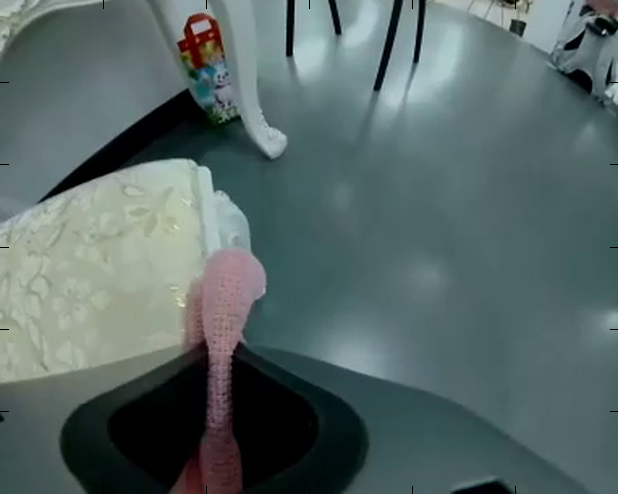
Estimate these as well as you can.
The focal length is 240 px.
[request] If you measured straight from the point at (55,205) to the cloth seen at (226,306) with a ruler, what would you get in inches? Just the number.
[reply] 6.9
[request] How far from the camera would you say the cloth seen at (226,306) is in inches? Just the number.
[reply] 3.8
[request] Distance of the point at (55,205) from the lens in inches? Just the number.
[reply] 4.8
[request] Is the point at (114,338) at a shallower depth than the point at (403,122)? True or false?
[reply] true
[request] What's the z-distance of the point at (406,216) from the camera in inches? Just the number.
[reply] 24.3
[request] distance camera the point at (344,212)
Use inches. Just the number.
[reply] 24.4
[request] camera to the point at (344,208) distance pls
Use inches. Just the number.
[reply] 24.5
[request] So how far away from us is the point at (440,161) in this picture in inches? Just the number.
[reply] 27.0
